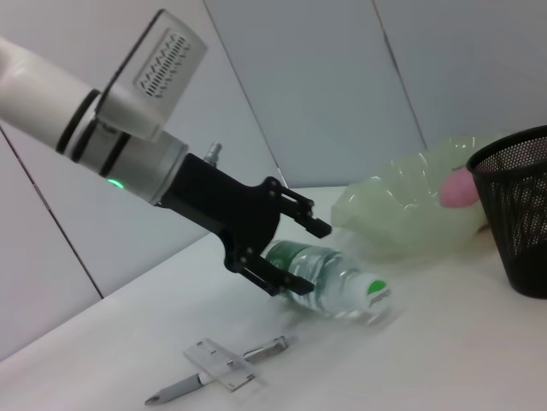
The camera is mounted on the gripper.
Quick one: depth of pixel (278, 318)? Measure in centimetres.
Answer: 53.0 cm.
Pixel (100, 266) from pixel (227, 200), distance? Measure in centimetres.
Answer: 52.9 cm.
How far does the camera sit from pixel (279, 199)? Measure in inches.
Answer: 16.7 in.
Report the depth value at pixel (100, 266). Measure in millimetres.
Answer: 858 mm.
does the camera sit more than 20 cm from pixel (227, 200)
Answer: Yep.
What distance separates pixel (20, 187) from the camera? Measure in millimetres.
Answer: 792 mm.
